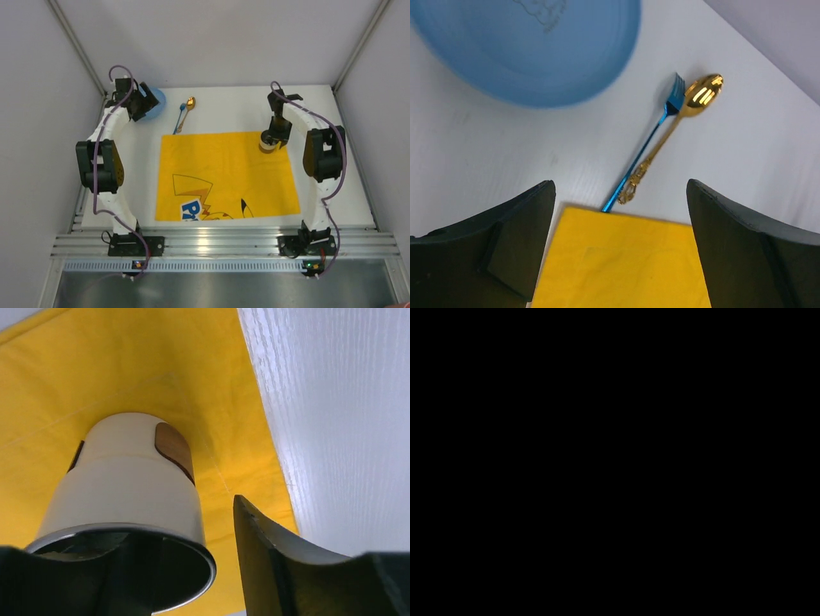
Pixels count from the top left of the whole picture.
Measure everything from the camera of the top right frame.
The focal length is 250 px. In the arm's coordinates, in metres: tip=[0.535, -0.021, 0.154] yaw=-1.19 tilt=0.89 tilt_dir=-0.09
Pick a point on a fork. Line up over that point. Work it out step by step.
Fork: pixel (673, 101)
Spot straight below the gripper: (560, 162)
Gap right in the image ≈ 0.134 m
Gap up in the image ≈ 0.066 m
Image right, in the arm's axes = (cos(yaw), sin(yaw)) = (cos(-1.19), sin(-1.19)) = (0.372, -0.928)
Image up, in the arm's axes = (-sin(yaw), cos(yaw)) = (0.928, 0.372)
Move = gap right × image right + gap up × image up = 0.134 × (0.372, -0.928) + 0.066 × (0.928, 0.372) = (0.111, -0.100) m
Goal = tip + move = (0.535, -0.021) + (0.111, -0.100) = (0.646, -0.121) m
Length of the move = √(0.111² + (-0.100)²) = 0.149 m
Already lined up (within 0.02 m)? 0.149 ≥ 0.02, so no
